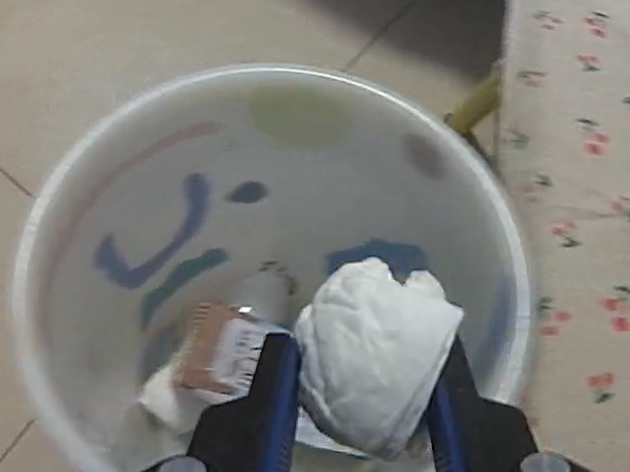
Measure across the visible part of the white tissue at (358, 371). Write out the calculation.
Actual size ≈ 3.3 cm
Opposite edges: (332, 437), (395, 280)
Apparent size = √((395 − 332)² + (437 − 280)²) = 169 px
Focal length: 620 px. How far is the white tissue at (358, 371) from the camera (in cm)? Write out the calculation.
Depth = focal length × actual size ÷ apparent size = 620 × 3.3 ÷ 169 = 12.1 cm
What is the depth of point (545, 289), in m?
0.214
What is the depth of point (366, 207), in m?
0.304
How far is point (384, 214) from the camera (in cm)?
29.9
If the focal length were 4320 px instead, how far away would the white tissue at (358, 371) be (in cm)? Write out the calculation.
Depth = focal length × actual size ÷ apparent size = 4320 × 3.3 ÷ 169 = 84.4 cm
